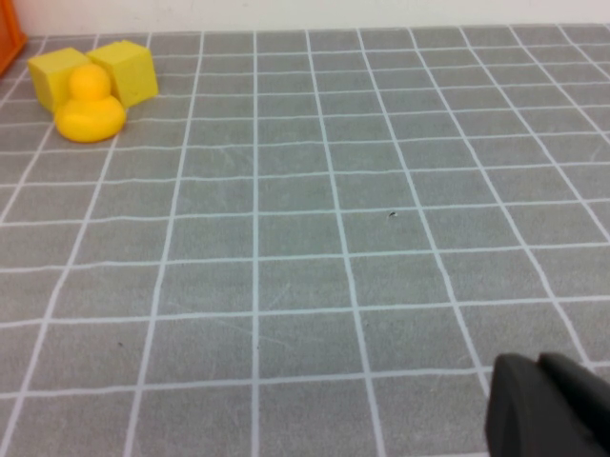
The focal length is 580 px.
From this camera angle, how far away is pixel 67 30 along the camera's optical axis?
1.814ft

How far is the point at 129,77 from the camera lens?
1.442 feet

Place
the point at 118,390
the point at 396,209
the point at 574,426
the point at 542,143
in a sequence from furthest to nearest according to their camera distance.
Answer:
the point at 542,143, the point at 396,209, the point at 118,390, the point at 574,426

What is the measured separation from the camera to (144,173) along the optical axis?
0.384m

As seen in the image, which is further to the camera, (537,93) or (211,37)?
(211,37)

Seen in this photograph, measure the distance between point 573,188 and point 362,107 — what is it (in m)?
0.167

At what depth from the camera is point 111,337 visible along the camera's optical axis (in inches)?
10.91

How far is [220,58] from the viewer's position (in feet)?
1.712

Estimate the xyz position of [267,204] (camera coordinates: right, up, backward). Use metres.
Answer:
(-0.022, 0.023, -0.360)

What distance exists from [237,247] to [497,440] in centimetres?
23.1

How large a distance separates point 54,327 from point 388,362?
0.161 meters

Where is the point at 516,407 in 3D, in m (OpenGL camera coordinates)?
(0.035, -0.028, -0.097)

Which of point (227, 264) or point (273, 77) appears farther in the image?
point (273, 77)

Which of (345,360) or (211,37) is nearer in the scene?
(345,360)

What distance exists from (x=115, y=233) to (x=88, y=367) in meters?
0.096

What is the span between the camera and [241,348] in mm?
273

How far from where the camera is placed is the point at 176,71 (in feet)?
1.644

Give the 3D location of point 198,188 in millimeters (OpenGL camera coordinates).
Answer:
(-67, 33, -371)

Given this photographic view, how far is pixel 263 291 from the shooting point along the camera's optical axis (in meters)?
0.301

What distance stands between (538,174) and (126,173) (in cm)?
27.3

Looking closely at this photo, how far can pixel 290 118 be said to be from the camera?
443 millimetres

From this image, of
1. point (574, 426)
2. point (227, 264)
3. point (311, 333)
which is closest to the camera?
point (574, 426)

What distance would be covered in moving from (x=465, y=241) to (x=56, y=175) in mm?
263
